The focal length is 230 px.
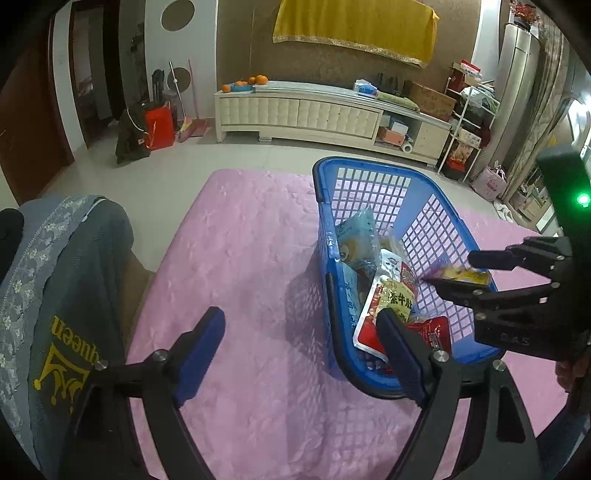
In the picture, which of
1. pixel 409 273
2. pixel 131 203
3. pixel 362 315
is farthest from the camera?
pixel 131 203

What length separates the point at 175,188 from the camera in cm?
108.3

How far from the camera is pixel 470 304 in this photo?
0.401ft

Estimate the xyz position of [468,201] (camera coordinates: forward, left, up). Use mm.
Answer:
(1326, -1270, 349)

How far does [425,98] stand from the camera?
3.794 ft

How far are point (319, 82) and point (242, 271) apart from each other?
171.2 cm

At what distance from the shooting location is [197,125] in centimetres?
154.3

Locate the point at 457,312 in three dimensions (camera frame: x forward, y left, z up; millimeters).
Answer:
(200, -177, -72)

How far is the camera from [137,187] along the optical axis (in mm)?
1077

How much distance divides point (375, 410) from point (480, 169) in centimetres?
202.6

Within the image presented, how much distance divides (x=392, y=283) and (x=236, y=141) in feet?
5.096

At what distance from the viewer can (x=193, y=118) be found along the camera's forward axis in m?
1.539

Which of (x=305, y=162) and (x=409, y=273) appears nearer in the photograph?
(x=409, y=273)

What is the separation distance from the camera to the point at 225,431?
164 millimetres

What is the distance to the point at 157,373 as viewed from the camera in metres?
0.058

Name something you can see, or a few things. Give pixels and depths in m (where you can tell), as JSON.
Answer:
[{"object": "white low cabinet", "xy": [314, 110], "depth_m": 1.273}, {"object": "pink tablecloth", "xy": [240, 258], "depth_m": 0.309}, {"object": "grey-draped chair", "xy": [62, 280]}, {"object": "blue plastic basket", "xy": [369, 173], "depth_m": 0.276}]

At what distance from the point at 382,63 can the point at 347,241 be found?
1.756 m

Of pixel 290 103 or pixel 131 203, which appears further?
pixel 290 103
